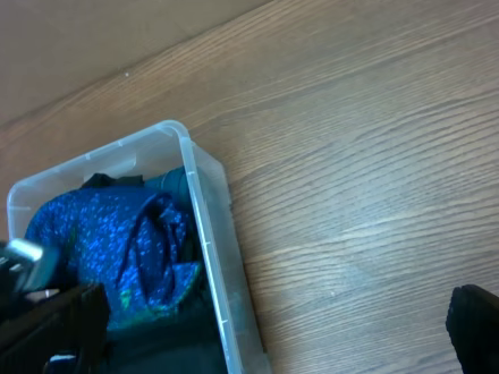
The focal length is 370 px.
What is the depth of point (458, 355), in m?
0.091
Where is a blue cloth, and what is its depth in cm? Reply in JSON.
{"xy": [116, 227], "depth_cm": 40.3}
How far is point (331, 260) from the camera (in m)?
0.479
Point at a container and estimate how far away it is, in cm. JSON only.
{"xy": [159, 149], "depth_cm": 46.8}
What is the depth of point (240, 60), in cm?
58.0
